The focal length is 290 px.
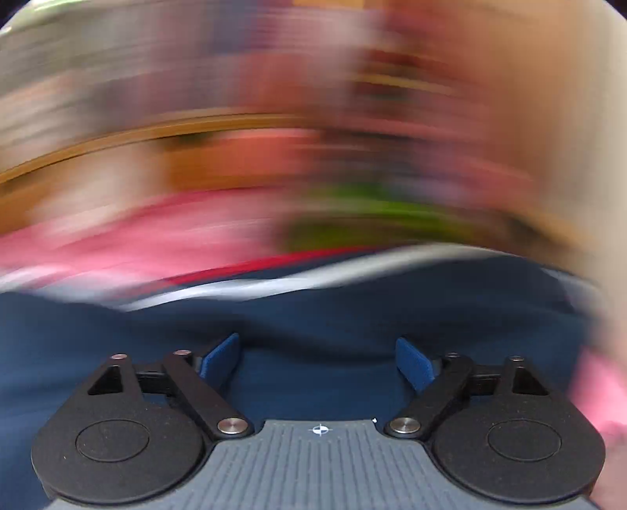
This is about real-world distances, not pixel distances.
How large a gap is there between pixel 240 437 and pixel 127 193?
30.0 cm

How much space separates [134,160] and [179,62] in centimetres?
12.5

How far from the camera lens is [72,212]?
210mm

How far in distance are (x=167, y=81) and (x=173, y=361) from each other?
0.320 meters

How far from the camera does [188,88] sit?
0.874 ft

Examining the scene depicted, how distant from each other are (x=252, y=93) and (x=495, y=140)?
0.853 feet

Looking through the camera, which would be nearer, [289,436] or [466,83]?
[289,436]

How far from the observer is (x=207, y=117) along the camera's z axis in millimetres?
286

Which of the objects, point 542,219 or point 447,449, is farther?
point 542,219

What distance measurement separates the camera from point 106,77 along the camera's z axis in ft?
0.661

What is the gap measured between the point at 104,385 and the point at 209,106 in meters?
0.315

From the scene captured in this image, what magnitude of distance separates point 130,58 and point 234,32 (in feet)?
0.399

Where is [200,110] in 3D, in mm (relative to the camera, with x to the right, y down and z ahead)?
(-136, -183, 283)

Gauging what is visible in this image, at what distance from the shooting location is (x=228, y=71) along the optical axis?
26.8 cm

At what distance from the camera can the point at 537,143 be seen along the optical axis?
0.179 m

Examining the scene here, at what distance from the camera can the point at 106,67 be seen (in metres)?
0.195

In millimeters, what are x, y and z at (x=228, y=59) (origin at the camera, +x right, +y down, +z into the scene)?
(-103, -239, 260)

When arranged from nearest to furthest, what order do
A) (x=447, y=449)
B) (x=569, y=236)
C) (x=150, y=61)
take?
(x=447, y=449), (x=569, y=236), (x=150, y=61)

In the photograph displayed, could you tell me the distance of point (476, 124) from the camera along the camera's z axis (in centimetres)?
20.9

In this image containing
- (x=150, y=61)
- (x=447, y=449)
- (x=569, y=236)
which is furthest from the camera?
(x=150, y=61)

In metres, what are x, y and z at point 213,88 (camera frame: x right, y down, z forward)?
(-0.121, -0.207, 0.275)

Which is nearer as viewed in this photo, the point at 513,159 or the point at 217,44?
the point at 513,159

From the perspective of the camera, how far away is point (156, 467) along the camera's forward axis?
0.126 ft
